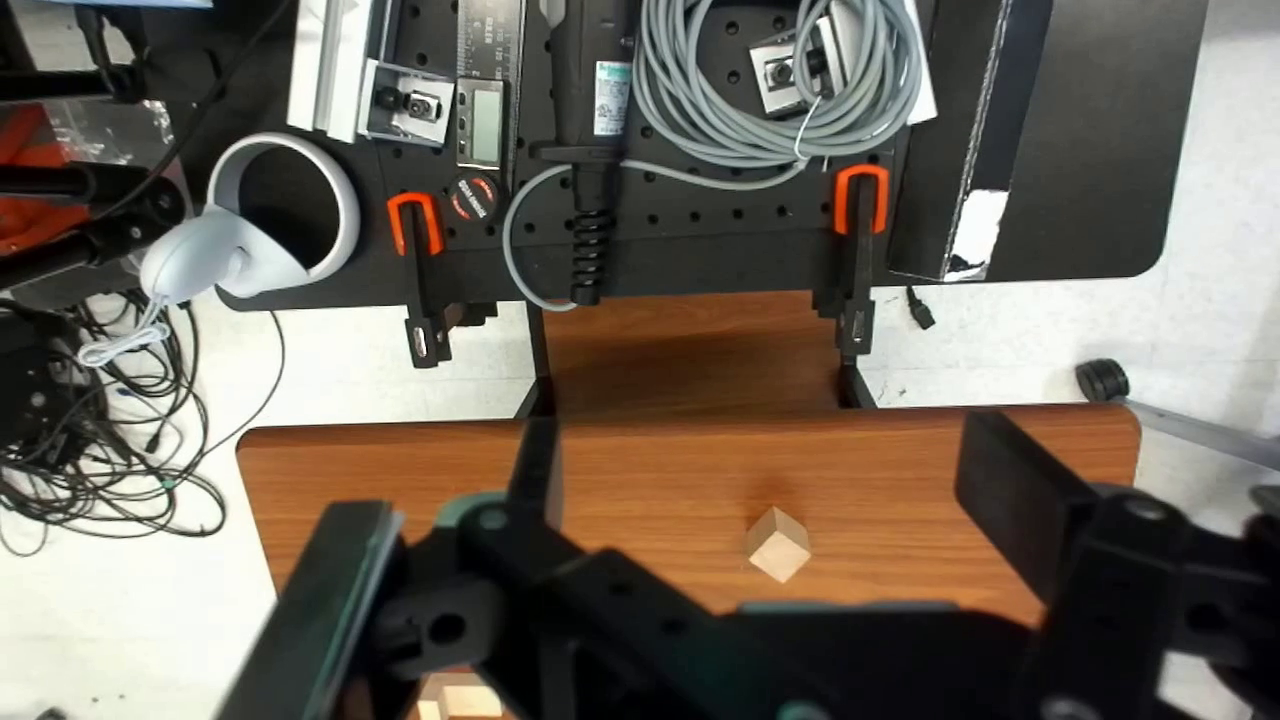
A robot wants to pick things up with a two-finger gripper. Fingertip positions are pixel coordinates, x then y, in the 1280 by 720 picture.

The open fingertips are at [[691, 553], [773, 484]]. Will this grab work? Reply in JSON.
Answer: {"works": false, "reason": "slips"}

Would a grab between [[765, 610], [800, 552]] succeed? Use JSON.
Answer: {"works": false, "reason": "finger_hits_object"}

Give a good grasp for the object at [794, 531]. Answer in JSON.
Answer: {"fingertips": [[726, 519], [828, 550]]}

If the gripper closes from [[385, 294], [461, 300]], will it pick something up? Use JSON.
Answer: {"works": true}

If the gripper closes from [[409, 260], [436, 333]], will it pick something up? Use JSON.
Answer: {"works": false, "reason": "too_narrow"}

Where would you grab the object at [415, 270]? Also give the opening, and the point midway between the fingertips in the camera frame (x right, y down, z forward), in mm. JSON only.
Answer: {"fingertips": [[394, 282], [444, 282]], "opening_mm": 34, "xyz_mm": [-148, -54, 488]}

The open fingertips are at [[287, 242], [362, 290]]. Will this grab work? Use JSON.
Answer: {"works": false, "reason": "finger_hits_object"}

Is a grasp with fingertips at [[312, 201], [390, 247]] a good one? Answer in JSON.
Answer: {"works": true}

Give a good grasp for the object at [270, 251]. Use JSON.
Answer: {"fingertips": [[173, 313], [199, 208]]}

